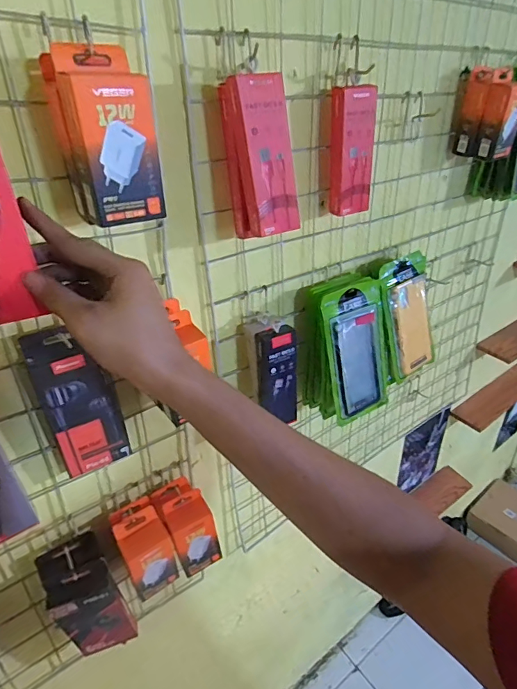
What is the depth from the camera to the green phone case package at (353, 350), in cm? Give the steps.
Edge pixels: (348, 284), (358, 417)
True span across the line of sight ≈ 21.0 cm
Span in pixels = sqrt((358 - 348)^2 + (417 - 284)^2) = 133 px
Focal length ≈ 440 px
Distance = focal length * true span / span in pixels = 440 * 21.0 / 133 = 69.5 cm
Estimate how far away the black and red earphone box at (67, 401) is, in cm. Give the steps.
Edge pixels: (44, 329), (107, 465)
True span across the line of sight ≈ 16.2 cm
Span in pixels = sqrt((107 - 44)^2 + (465 - 329)^2) = 150 px
Distance = focal length * true span / span in pixels = 440 * 16.2 / 150 = 47.5 cm
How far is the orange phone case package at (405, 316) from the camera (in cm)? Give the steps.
Edge pixels: (400, 258), (410, 375)
True span across the line of sight ≈ 20.1 cm
Span in pixels = sqrt((410 - 400)^2 + (375 - 258)^2) = 117 px
Distance = focal length * true span / span in pixels = 440 * 20.1 / 117 = 75.6 cm
